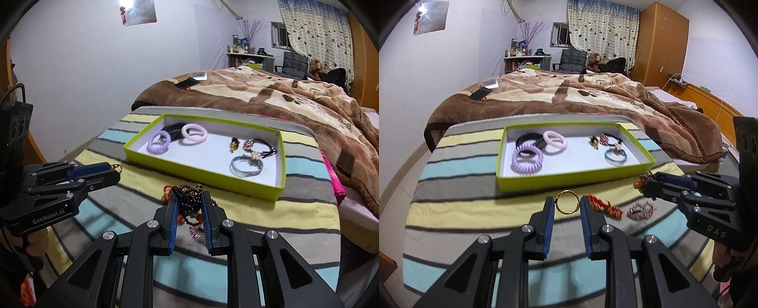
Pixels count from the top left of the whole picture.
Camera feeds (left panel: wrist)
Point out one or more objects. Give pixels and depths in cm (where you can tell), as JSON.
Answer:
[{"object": "tray", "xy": [208, 175], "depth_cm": 19.6}, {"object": "dark beaded bracelet", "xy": [190, 197]}]

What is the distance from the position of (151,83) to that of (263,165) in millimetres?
1634

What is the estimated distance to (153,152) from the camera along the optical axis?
0.282m

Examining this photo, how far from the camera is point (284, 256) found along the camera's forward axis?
4.8 centimetres

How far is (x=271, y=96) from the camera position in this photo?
654 millimetres

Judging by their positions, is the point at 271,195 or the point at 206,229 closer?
the point at 206,229

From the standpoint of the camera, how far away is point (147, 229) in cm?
7.1

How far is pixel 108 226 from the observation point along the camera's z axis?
0.564 ft

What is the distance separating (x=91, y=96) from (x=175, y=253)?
1.531 metres

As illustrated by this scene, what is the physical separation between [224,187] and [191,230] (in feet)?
0.247

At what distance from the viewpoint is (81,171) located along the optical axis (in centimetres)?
13.9

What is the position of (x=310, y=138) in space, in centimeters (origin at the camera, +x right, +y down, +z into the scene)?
(30.3, -5.2, 26.7)

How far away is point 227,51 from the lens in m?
1.983

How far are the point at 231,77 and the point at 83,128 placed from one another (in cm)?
146.2

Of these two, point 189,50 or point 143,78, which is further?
point 189,50

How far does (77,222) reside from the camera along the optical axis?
0.175 meters

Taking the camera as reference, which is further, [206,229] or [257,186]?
[257,186]

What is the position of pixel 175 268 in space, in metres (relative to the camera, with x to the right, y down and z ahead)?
(-0.014, 0.122, 0.128)
